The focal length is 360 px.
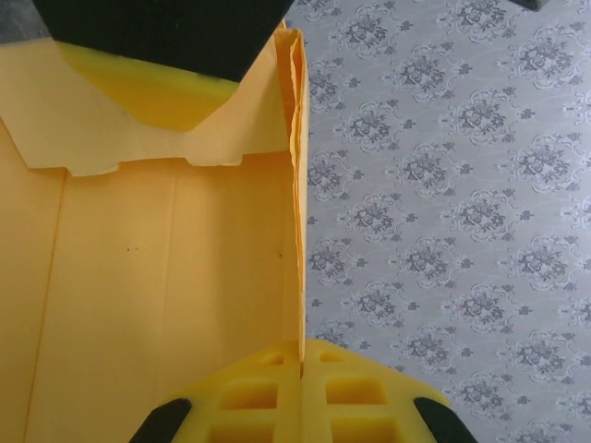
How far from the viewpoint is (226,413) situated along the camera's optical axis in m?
0.06

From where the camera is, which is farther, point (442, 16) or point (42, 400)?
point (442, 16)

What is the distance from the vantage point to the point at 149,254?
0.13m

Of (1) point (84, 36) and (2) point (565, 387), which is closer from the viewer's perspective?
(1) point (84, 36)

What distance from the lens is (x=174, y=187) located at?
0.13m

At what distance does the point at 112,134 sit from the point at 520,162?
0.44m

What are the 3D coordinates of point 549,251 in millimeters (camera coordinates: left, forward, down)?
(-299, 421, 35)

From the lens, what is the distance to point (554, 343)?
0.43 meters

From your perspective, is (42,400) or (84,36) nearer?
(84,36)

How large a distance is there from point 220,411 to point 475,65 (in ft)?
1.55

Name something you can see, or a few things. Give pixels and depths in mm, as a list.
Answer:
- paper box (166, 277): 129 mm

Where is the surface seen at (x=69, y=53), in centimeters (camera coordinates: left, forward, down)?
(4.4, 7.0, -3.3)

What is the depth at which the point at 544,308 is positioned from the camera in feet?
1.41

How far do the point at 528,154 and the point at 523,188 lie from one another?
4.0 cm

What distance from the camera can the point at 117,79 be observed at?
2.95 inches

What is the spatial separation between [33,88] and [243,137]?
0.07m

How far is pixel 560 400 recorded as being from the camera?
438 millimetres

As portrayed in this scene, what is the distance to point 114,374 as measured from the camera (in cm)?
12.4
